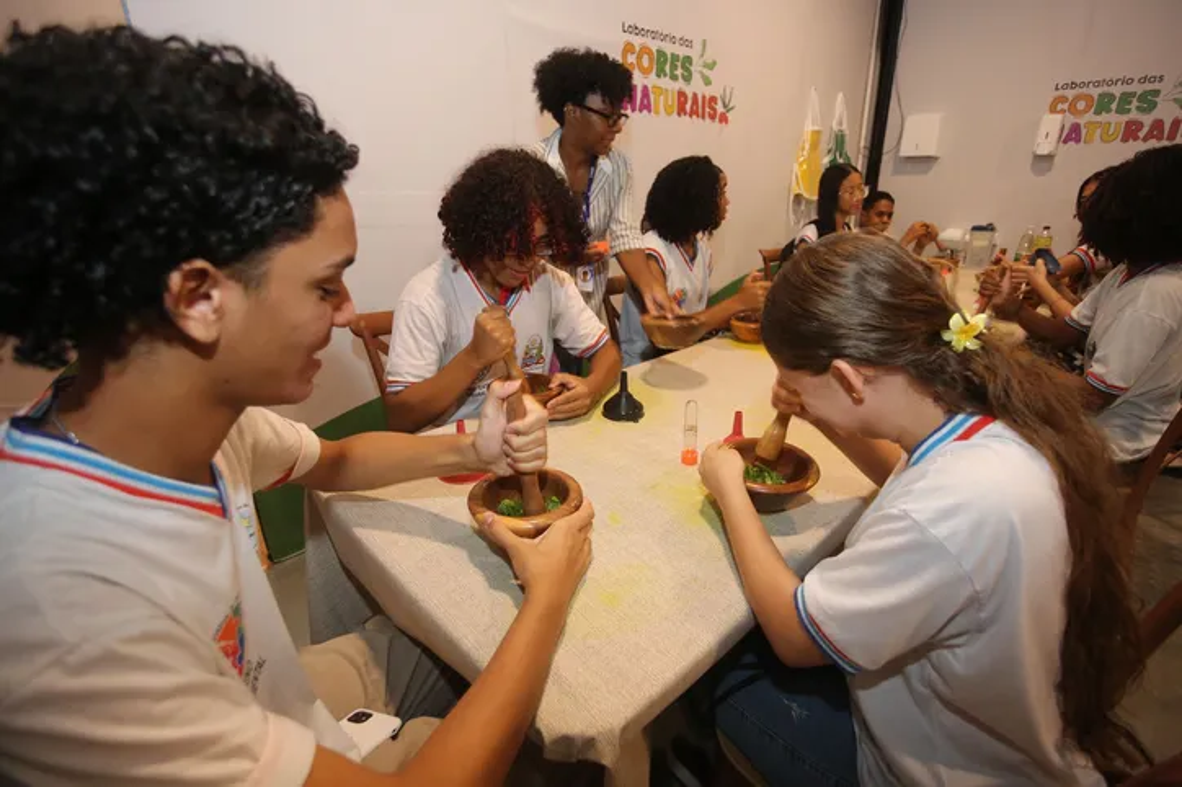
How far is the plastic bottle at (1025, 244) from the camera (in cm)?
394.9
